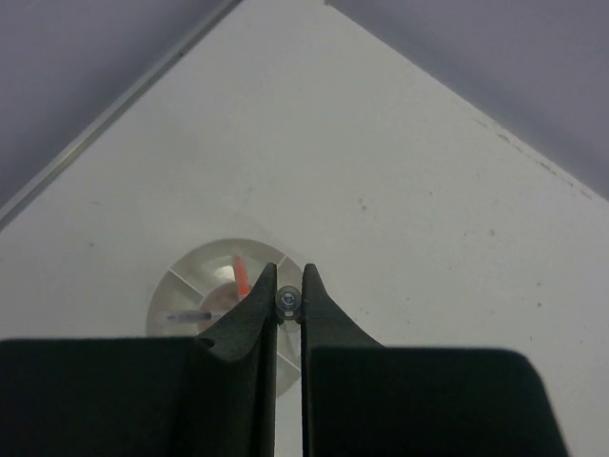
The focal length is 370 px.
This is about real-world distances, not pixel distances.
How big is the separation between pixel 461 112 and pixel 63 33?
0.502 m

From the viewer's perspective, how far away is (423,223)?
0.480 meters

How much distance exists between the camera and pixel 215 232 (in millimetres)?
429

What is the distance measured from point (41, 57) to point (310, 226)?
33.0cm

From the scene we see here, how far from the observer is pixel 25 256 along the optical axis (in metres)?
0.389

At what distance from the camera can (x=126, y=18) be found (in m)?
0.431

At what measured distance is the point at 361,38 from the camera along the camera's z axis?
0.547 meters

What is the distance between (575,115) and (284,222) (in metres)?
0.425

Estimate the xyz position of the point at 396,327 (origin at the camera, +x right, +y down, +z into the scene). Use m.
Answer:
(0.101, 0.113, 0.436)

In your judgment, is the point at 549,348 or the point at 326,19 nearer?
the point at 549,348

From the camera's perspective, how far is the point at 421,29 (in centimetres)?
53.4

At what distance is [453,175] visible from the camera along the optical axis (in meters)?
0.508

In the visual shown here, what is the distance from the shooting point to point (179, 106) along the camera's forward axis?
46.6cm

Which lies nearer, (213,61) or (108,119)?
(108,119)

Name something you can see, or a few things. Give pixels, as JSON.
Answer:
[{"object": "pen", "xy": [287, 301]}]

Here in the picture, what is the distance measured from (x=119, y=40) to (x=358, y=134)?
316mm

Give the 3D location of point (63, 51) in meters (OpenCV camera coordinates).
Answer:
(-0.261, -0.189, 0.387)

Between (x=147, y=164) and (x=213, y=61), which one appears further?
(x=213, y=61)
